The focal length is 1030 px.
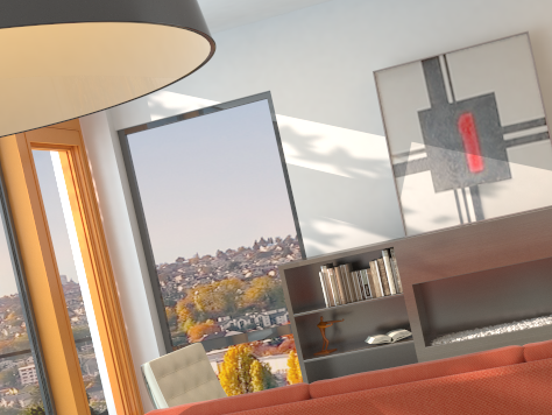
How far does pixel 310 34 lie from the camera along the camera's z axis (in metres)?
8.53

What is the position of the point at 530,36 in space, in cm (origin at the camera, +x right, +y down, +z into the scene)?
(196, -131, 815)

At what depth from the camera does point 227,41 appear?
8687 millimetres

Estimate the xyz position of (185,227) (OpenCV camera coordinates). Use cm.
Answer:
(-78, 18, 889)

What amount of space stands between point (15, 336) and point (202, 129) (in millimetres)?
2531

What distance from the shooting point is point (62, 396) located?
754 cm

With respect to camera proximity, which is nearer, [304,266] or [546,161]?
[546,161]

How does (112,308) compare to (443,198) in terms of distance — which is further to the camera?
(112,308)

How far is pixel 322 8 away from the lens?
8506 millimetres

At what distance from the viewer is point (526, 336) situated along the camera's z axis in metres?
7.54

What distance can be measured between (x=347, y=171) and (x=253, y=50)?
1276 mm

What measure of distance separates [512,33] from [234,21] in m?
2.18

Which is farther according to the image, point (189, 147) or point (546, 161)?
point (189, 147)

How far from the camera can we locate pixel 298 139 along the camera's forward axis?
857cm

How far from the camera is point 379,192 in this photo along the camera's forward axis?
332 inches

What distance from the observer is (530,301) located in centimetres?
754

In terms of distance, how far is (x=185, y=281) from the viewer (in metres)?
8.90

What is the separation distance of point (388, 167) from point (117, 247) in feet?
7.86

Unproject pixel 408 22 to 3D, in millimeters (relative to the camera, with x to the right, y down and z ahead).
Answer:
(1044, -1458, 8349)

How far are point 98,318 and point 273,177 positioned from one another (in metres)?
1.88

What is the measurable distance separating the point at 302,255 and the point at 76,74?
7.40m
